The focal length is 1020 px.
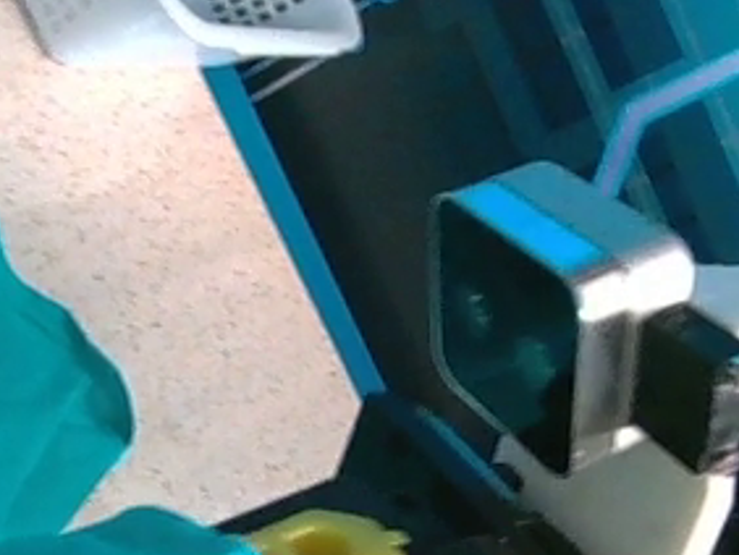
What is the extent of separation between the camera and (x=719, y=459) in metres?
0.166

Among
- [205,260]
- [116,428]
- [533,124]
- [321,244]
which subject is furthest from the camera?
[321,244]

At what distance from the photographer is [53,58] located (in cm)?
60.4

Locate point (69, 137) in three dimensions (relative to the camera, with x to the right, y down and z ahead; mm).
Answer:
(-169, -78, 587)

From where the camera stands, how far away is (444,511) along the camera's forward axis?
0.199 meters

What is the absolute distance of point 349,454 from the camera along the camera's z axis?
0.721 feet

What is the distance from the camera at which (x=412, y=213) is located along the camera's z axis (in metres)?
0.769

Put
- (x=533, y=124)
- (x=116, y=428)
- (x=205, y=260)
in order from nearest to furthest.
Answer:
1. (x=116, y=428)
2. (x=205, y=260)
3. (x=533, y=124)

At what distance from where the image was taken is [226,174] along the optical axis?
0.713m

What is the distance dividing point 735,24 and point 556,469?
0.559 m

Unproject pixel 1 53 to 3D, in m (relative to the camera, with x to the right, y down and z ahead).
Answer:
(-0.199, -0.120, 0.567)

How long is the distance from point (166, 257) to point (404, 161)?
0.222 m

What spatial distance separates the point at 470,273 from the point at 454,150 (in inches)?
22.75

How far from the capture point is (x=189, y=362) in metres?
0.594

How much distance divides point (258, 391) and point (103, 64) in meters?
0.217

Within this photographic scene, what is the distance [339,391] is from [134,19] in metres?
0.296

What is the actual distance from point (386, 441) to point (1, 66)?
0.429 m

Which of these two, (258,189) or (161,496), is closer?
(161,496)

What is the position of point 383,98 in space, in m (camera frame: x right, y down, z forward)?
(0.011, -0.129, 0.762)

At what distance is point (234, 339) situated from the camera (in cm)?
64.2

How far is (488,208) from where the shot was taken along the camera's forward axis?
17.3cm

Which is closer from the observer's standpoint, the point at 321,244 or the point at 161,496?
the point at 161,496
